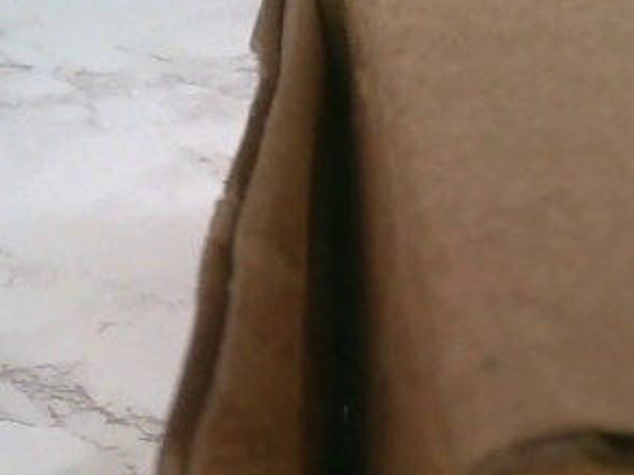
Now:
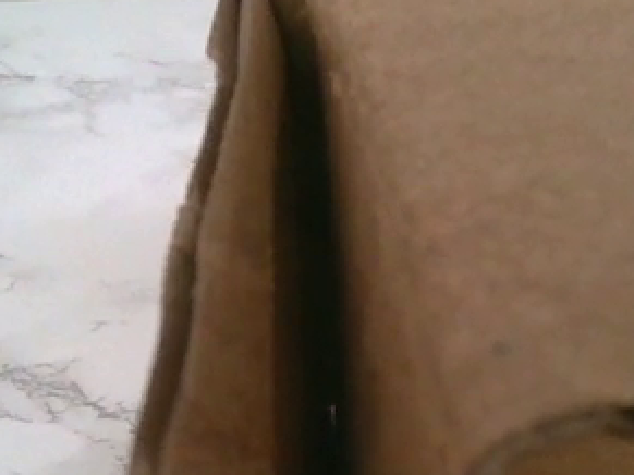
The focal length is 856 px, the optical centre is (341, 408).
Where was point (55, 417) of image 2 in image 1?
[59, 421]
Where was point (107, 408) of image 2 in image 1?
[116, 414]
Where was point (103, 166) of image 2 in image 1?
[106, 161]
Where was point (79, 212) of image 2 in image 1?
[81, 207]
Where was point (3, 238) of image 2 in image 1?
[0, 232]
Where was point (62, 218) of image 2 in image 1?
[63, 214]
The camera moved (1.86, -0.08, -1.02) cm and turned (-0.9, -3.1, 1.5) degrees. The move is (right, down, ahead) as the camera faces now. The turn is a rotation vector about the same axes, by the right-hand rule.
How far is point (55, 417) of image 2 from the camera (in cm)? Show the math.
In image 1: (59, 421)
Lens distortion: small
Without the rotation = (59, 421) rotated by (0.9, 3.1, -1.5) degrees = (110, 414)
Parallax in x = 110 - 55 = 55 px
Pixels from centre = 110 - 341 = -231 px
Depth = (focal length * move right - pixels from centre * move ahead) / parallax = (856 * 1.86 - (-231) * (-1.02)) / 55 = (1592.16 - 235.62) / 55 = 1356.54 / 55 = 24.7 cm
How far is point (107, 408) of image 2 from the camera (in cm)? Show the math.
In image 1: (116, 414)
Lens distortion: small
Without the rotation = (116, 414) rotated by (0.9, 3.1, -1.5) degrees = (165, 406)
Parallax in x = 165 - 107 = 58 px
Pixels from centre = 165 - 341 = -176 px
Depth = (focal length * move right - pixels from centre * move ahead) / parallax = (856 * 1.86 - (-176) * (-1.02)) / 58 = (1592.16 - 179.52) / 58 = 1412.64 / 58 = 24.4 cm
